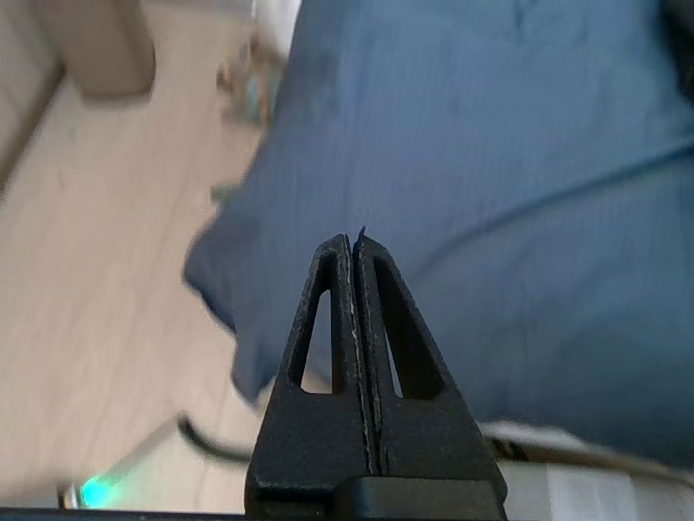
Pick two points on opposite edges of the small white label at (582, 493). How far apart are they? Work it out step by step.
Real size ≈ 10.2 cm
Edge pixels: (549, 493), (634, 493)
Size in the image = 634 − 549 = 85 px
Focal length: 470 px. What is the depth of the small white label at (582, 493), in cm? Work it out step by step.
Distance from the camera = focal length × real size / size in the image = 470 × 10.2 / 85 = 56.4 cm
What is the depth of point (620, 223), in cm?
32.2
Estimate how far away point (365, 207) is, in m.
0.323
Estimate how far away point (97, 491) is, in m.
0.791
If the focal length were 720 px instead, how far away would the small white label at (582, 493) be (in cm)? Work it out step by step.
Distance from the camera = focal length × real size / size in the image = 720 × 10.2 / 85 = 86.4 cm
